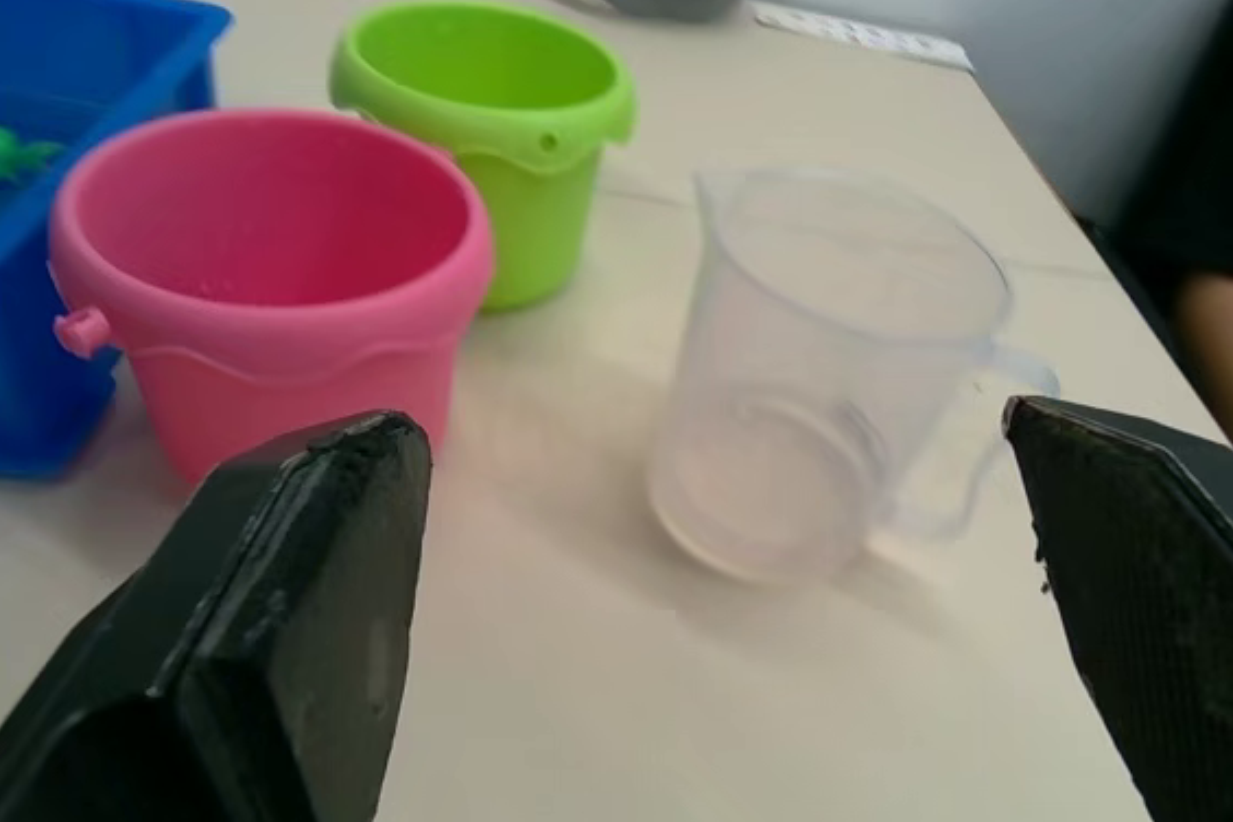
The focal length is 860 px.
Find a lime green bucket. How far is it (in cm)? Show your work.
Pixel: (508, 86)
Endpoints: (418, 3), (585, 228)
Size in pixels = √((585 - 418)² + (228 - 3)²) = 280 px
Physical size ≈ 10.9 cm
Depth = focal length × physical size / size in pixels = 860 × 10.9 / 280 = 33.5 cm
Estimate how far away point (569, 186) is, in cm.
31.5
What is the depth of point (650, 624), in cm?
25.4
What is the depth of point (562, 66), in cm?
35.3
